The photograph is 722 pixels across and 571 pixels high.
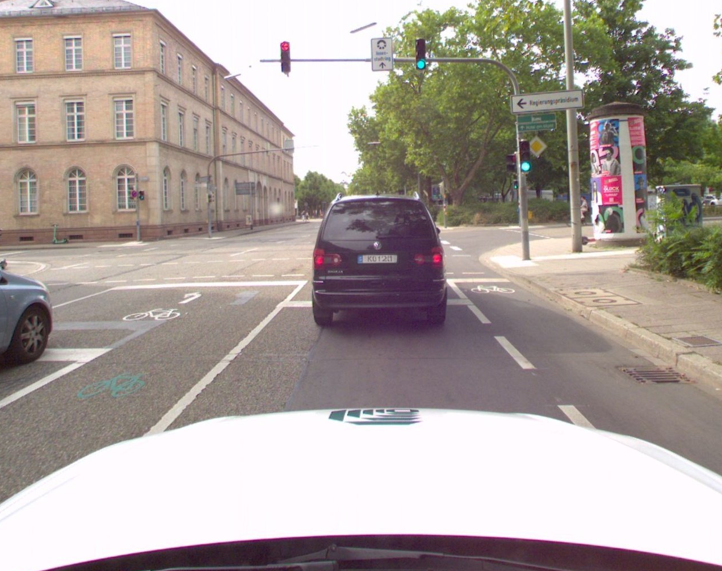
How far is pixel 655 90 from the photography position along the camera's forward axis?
32.6 metres

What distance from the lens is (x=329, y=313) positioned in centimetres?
710

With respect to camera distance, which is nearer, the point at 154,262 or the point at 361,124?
the point at 154,262

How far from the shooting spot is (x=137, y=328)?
7.49 m

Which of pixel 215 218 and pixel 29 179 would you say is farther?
pixel 215 218

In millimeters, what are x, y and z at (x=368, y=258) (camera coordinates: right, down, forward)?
(91, -337, 6602)

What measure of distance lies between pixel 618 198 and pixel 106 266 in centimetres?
1558

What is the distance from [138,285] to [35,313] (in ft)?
20.7

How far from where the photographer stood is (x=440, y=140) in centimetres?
3709

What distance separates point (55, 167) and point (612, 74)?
114 ft

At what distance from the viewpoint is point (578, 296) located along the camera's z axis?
851cm

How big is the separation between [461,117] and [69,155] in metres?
24.1

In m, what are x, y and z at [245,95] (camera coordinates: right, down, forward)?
(-11.54, -18.73, 52.91)

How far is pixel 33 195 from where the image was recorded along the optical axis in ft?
108

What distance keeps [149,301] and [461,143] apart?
101 feet

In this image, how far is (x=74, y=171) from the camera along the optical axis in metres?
32.8

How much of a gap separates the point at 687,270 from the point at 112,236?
31126mm

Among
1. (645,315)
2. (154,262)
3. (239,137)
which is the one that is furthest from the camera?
(239,137)

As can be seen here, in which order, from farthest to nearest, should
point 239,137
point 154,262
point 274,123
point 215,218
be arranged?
1. point 274,123
2. point 239,137
3. point 215,218
4. point 154,262

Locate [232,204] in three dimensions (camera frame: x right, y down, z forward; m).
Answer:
(-11.36, -7.12, 48.28)

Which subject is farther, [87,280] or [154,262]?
[154,262]

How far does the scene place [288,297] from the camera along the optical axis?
9.69m

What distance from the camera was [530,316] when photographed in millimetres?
7792
